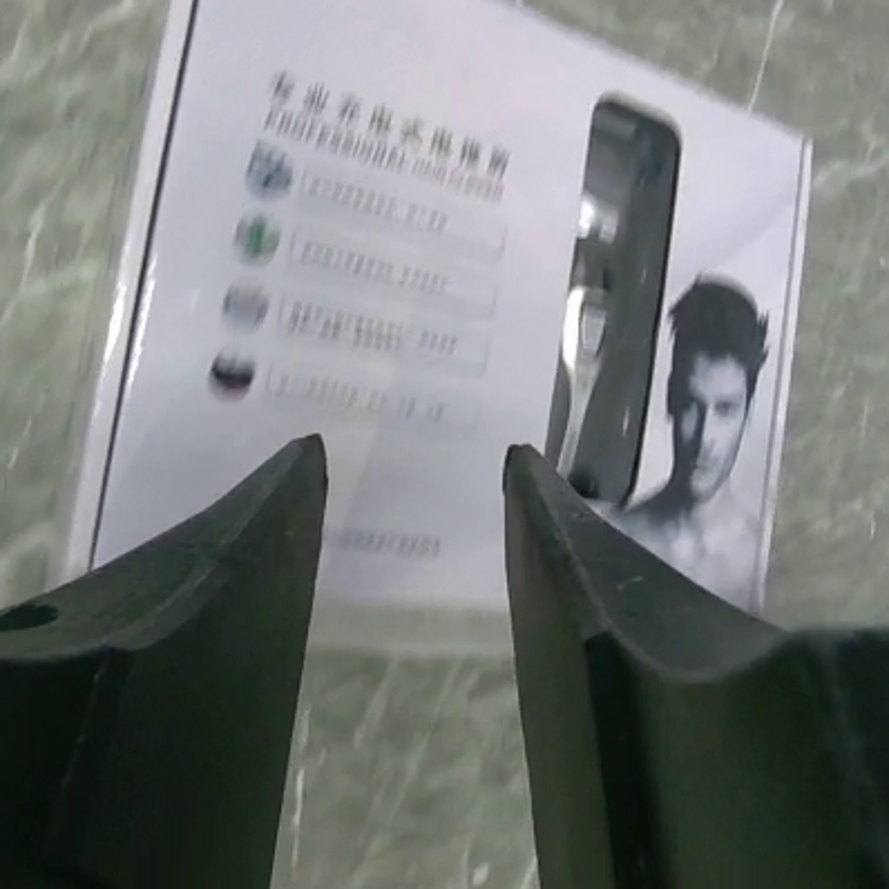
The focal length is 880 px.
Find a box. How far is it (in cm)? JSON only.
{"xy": [438, 231], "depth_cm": 28.6}
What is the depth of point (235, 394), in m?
0.253
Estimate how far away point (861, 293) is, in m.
0.494
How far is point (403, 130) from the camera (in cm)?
28.0
